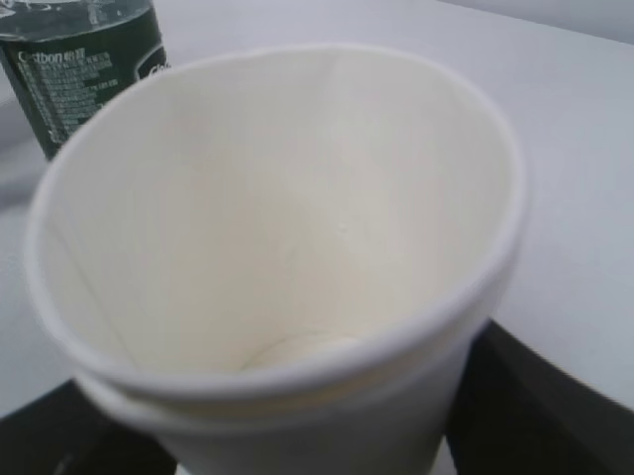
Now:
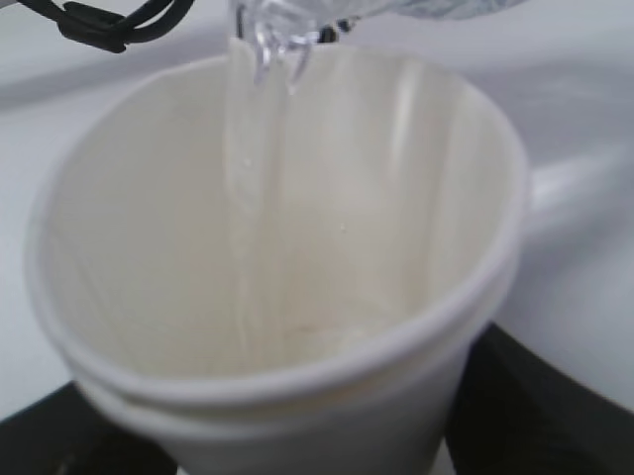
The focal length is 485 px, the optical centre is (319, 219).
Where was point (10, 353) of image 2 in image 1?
out of view
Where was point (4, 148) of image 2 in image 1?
out of view
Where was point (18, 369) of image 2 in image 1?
out of view
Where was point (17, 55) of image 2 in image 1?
out of view
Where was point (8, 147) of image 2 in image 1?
out of view
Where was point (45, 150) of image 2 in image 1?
out of view
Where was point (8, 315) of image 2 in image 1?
out of view
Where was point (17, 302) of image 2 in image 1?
out of view
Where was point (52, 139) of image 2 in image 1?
out of view
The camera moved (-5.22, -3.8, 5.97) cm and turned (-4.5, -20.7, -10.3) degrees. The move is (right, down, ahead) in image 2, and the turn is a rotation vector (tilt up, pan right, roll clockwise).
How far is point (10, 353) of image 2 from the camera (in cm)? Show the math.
Same point in image 1: out of view, so can't triangulate
Estimated depth ≈ 17.4 cm
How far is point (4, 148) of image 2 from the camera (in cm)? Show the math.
Same point in image 1: out of view, so can't triangulate
Estimated depth ≈ 29.8 cm
